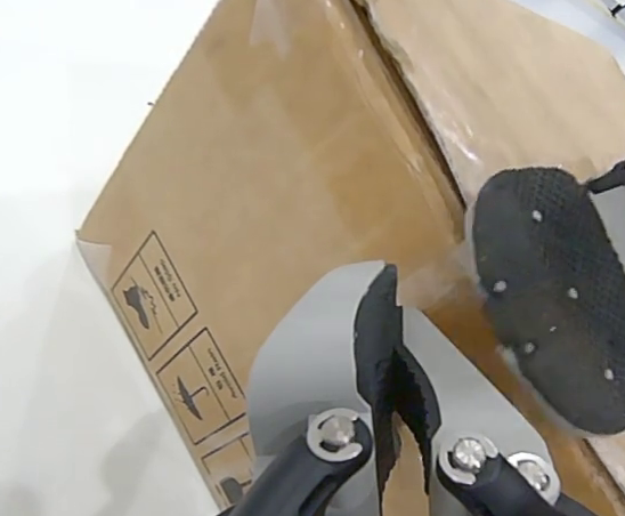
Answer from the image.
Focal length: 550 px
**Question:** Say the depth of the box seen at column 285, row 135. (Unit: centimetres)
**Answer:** 15.4 centimetres

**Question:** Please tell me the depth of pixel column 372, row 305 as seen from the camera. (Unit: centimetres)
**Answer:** 10.8 centimetres

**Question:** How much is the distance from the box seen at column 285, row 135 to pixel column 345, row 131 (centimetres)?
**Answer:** 2.0 centimetres

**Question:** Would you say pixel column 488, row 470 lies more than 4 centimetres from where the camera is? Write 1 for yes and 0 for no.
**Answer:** 1

